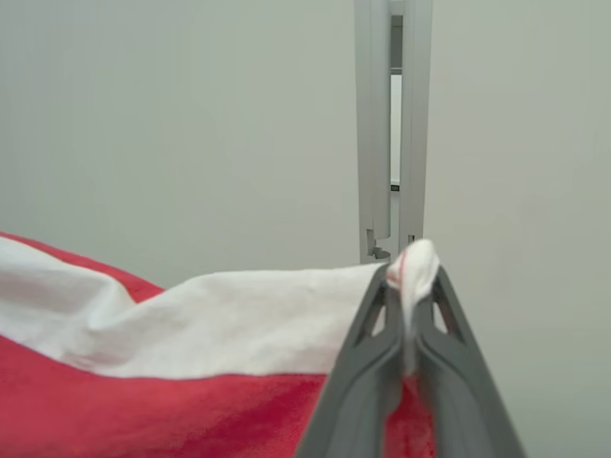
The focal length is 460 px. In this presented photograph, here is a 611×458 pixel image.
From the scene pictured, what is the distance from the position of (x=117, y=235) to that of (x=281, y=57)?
378 mm

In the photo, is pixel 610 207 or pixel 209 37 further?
pixel 209 37

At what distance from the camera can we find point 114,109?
676 millimetres

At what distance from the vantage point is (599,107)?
412 millimetres

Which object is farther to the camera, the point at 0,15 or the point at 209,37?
the point at 0,15

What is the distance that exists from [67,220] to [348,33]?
53.1cm

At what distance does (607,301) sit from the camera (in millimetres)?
456

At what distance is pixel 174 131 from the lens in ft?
2.109

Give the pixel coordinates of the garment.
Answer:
[29,410]

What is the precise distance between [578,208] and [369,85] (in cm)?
26.6

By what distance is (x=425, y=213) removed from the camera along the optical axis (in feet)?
1.719

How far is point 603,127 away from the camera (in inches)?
16.36

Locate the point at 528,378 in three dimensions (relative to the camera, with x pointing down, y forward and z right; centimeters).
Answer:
(18.4, 52.2, 27.1)

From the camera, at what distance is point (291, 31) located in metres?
0.535

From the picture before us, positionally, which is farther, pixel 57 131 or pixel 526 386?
pixel 57 131

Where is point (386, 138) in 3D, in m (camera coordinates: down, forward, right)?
(-0.105, 0.526, 0.093)

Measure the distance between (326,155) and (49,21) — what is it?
0.429 m

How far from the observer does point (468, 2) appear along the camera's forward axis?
44.3cm
